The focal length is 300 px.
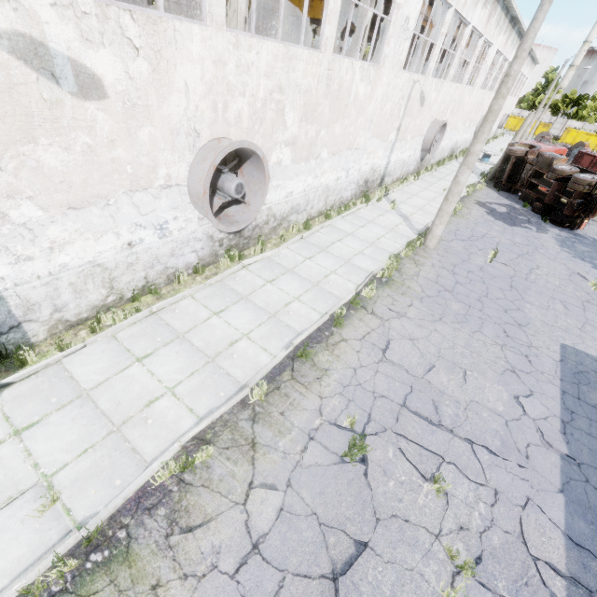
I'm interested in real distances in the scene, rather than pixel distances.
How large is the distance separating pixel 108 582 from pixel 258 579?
5.93ft

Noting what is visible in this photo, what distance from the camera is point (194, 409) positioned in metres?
5.43

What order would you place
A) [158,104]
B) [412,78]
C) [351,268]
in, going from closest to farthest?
[158,104] < [351,268] < [412,78]

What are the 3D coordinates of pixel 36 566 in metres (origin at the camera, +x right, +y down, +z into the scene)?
(-3.09, 3.17, 3.52)

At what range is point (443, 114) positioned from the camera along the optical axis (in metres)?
20.2

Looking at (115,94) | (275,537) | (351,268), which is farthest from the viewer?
(351,268)

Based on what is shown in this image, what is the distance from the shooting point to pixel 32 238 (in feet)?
16.6

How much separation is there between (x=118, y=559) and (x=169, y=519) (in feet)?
2.15

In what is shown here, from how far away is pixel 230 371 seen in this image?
618cm

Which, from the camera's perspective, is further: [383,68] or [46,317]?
[383,68]

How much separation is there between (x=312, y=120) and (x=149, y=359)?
8407 millimetres

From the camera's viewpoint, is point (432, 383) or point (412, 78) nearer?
point (432, 383)

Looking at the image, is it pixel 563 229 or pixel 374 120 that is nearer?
pixel 374 120

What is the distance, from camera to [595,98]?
58.7 meters

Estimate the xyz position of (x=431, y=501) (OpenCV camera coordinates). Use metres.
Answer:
(2.17, 3.31, 4.86)

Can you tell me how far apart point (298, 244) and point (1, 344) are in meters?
8.07

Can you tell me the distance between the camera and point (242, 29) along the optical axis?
923cm

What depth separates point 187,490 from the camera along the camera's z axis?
4465 mm

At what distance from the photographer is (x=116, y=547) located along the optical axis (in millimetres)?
3863

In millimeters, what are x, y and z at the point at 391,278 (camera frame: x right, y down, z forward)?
(3105, -671, 9984)

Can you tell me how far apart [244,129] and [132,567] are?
337 inches

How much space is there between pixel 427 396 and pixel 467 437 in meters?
1.00

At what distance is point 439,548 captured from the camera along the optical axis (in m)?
4.39
